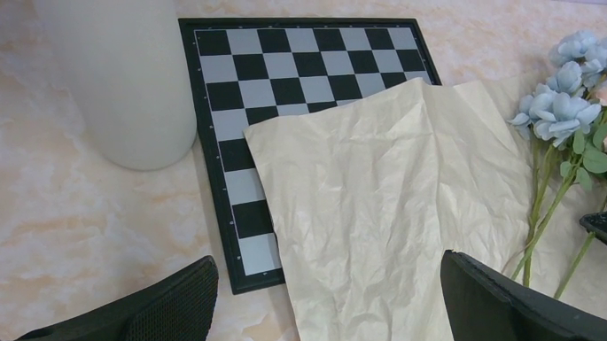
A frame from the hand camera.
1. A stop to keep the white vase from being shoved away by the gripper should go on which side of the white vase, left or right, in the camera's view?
left
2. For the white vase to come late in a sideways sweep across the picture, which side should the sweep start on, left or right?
right
